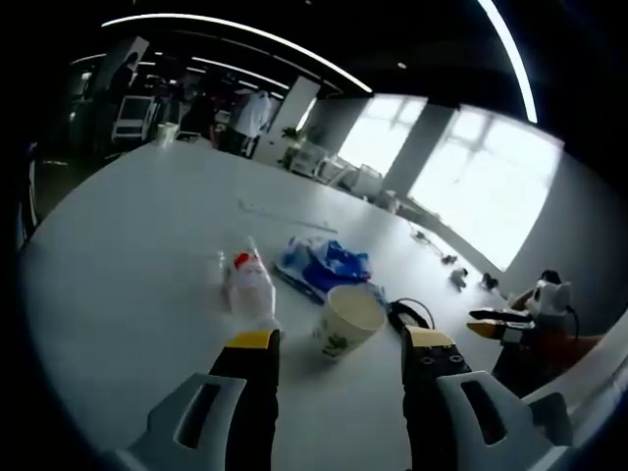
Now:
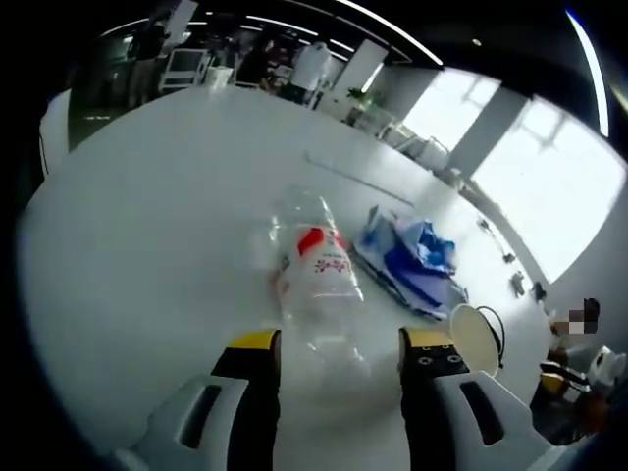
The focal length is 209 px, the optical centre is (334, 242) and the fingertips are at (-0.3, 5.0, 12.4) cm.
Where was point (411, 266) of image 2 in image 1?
[326, 275]
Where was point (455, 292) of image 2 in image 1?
[372, 291]
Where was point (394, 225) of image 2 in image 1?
[310, 247]
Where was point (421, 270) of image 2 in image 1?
[336, 277]
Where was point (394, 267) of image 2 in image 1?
[311, 277]
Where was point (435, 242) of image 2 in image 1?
[347, 256]
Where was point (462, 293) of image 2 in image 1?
[378, 291]
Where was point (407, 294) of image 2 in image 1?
[323, 295]
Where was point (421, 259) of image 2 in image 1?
[332, 269]
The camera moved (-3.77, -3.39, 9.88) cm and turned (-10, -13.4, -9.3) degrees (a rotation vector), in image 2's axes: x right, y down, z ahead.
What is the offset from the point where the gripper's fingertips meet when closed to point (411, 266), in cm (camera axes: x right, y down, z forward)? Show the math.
Match in image 1: (326, 275)
Lens distortion: too large to triangulate
Depth ≈ 26.6 cm
Right of the camera ≈ 10.3 cm
Down from the camera ≈ 3.2 cm
From the fingertips = (right, down, depth) − fingertips = (10.3, 3.2, 26.6) − (-0.3, 5.0, 12.4) = (10.6, -1.8, 14.2) cm
If I closed now, would that point be between the fingertips? no
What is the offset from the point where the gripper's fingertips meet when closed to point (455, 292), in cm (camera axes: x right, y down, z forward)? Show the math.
Match in image 1: (372, 291)
Lens distortion: too large to triangulate
Depth ≈ 28.6 cm
Right of the camera ≈ 19.3 cm
Down from the camera ≈ 8.1 cm
From the fingertips = (right, down, depth) − fingertips = (19.3, 8.1, 28.6) − (-0.3, 5.0, 12.4) = (19.6, 3.1, 16.2) cm
If I closed now, would that point be between the fingertips? no
